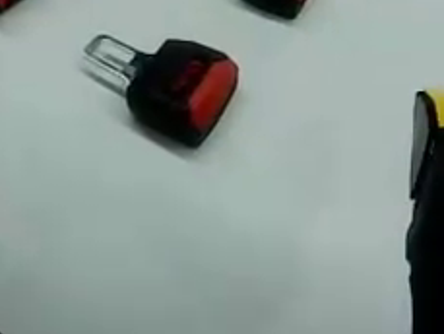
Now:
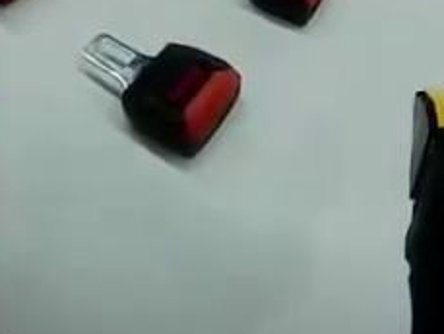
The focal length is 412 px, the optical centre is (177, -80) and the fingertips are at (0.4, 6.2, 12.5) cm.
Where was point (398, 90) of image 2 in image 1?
[388, 82]
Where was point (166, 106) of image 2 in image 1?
[170, 98]
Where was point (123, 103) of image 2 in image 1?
[126, 99]
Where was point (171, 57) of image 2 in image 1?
[171, 52]
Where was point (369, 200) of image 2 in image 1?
[368, 194]
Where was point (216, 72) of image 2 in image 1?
[216, 63]
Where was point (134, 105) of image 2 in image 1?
[138, 100]
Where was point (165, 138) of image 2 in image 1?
[170, 130]
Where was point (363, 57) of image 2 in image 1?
[353, 48]
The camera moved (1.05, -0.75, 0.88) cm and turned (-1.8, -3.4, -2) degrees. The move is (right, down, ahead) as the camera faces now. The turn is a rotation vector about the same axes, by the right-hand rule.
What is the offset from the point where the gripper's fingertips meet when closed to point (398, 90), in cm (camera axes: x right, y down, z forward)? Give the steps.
Match in image 1: (388, 82)
Lens distortion: too large to triangulate
Estimated depth: about 21.3 cm
Right of the camera: about 13.7 cm
Down from the camera: about 10.5 cm
From the fingertips = (right, down, depth) - fingertips = (13.7, 10.5, 21.3) - (0.4, 6.2, 12.5) = (13.3, 4.3, 8.8) cm
Between the fingers? no
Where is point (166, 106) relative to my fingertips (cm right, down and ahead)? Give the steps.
Match in image 1: (170, 98)
Lens distortion: significant, but it mostly cancels in the depth
Corrected for the turn = (170, 98) rotated by (1.8, 3.4, 2) degrees = (188, 83)
Parallax in y = 83 - 106 = -23 px
Pixels from centre = 83 - (-80) = 163 px
Depth = (focal length * move down - pixels from centre * move ahead) / parallax = (412 * (-0.75) - 163 * 0.88) / (-23) = (-309 - 143.44) / (-23) = -452.44 / (-23) = 19.7 cm
Right of the camera: about -0.5 cm
Down from the camera: about 9.6 cm
From the fingertips = (right, down, depth) - fingertips = (-0.5, 9.6, 19.7) - (0.4, 6.2, 12.5) = (-0.9, 3.4, 7.2) cm
Between the fingers? no
